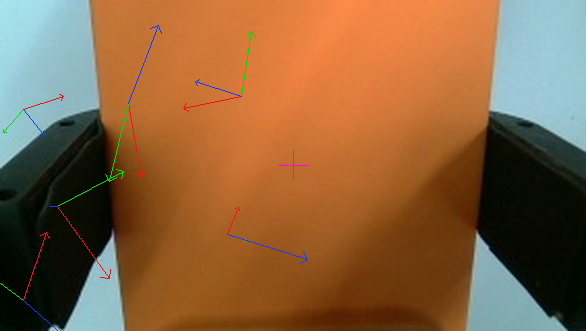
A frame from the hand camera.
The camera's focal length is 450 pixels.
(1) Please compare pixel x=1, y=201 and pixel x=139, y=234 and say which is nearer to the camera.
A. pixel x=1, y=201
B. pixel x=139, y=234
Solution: A.
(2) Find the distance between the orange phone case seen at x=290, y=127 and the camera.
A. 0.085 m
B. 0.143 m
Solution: A.
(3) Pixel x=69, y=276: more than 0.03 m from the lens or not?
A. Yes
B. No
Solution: A.
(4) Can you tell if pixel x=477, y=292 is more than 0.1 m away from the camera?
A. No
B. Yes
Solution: B.
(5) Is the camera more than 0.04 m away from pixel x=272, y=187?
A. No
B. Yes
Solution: B.
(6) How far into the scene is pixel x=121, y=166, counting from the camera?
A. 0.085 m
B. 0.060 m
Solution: A.
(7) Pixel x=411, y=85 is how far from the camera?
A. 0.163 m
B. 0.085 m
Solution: B.
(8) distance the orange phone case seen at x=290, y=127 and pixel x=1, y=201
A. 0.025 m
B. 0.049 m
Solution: B.
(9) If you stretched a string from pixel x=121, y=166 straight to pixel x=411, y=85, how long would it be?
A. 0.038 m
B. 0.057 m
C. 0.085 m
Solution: B.
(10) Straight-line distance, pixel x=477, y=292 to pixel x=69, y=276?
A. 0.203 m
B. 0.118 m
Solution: A.
